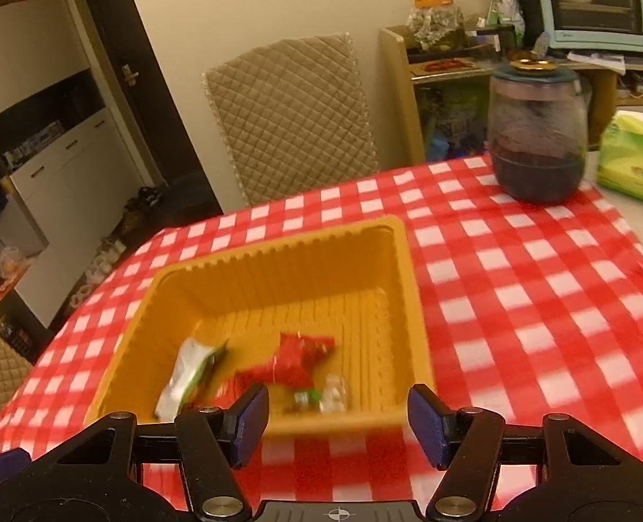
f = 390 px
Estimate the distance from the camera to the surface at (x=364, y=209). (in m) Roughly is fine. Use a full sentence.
The surface at (x=364, y=209) lies at roughly 0.52 m from the camera.

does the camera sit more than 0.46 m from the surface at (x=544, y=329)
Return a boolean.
false

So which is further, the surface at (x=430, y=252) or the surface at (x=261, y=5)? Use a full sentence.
Given the surface at (x=430, y=252) and the surface at (x=261, y=5), the farther one from the lens is the surface at (x=261, y=5).

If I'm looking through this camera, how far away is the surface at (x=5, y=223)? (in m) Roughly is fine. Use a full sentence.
The camera sees the surface at (x=5, y=223) at a depth of 1.78 m.

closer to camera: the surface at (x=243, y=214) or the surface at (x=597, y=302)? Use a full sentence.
Looking at the surface at (x=243, y=214) and the surface at (x=597, y=302), the camera sits closer to the surface at (x=597, y=302).

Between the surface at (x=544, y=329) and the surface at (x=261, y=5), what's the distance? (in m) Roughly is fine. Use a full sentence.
The distance separating the surface at (x=544, y=329) and the surface at (x=261, y=5) is roughly 1.24 m.

